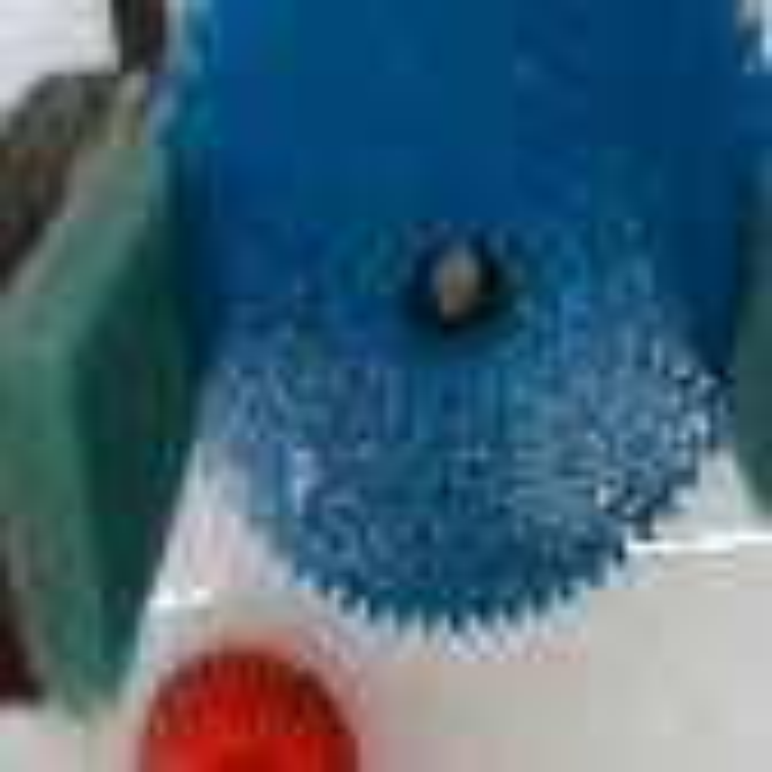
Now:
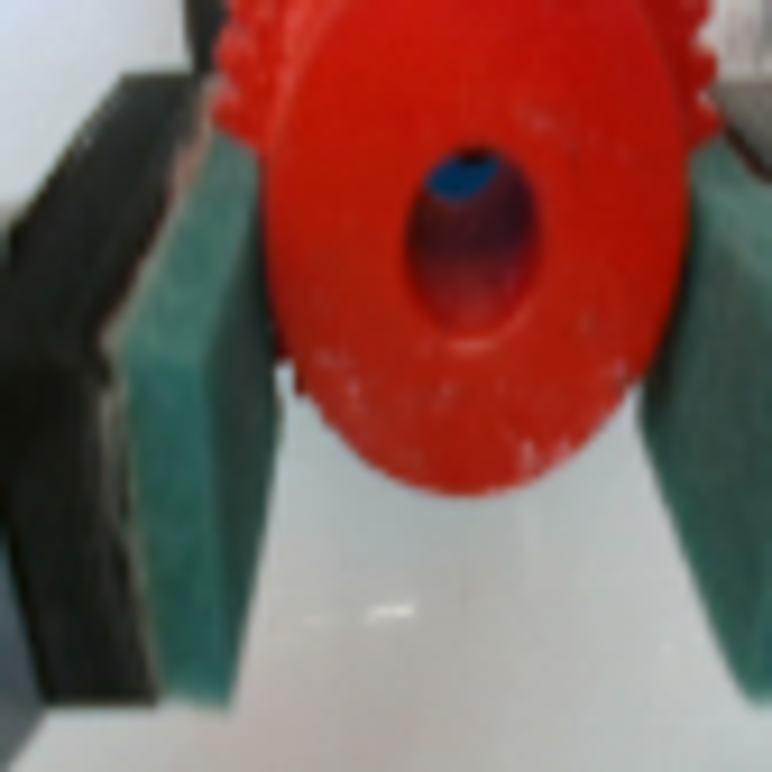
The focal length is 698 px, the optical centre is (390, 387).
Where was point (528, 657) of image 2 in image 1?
[545, 634]
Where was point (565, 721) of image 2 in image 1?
[579, 699]
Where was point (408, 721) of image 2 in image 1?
[427, 698]
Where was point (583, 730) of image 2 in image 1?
[597, 708]
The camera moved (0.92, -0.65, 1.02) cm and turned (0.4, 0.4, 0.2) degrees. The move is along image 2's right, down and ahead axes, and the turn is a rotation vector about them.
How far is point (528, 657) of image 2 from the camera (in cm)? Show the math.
In image 1: (545, 634)
Lens distortion: too large to triangulate
Depth by eye ≈ 35.8 cm
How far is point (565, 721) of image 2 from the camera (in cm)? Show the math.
In image 1: (579, 699)
Lens distortion: too large to triangulate
Depth by eye ≈ 37.1 cm
